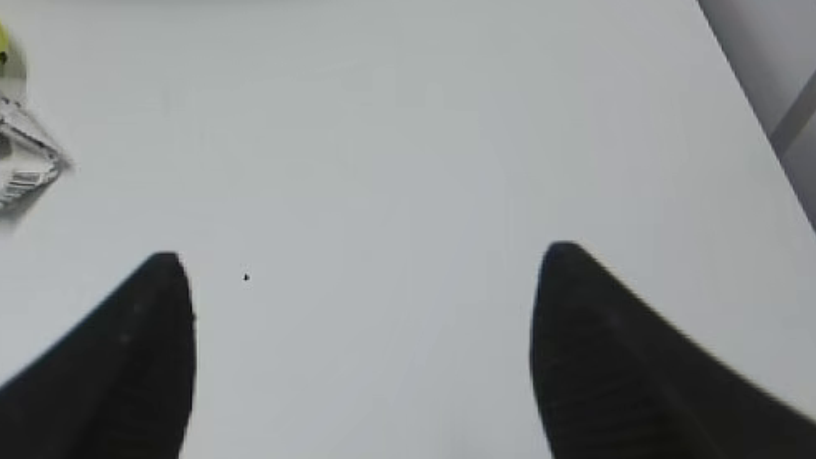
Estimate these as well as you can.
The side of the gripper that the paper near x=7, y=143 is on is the left.
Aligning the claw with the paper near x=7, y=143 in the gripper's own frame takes 17.9 cm left and 10.0 cm down.
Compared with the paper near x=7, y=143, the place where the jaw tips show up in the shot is lower.
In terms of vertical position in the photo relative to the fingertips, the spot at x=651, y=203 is further up.
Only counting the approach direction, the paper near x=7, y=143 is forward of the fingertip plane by 28.3 cm.
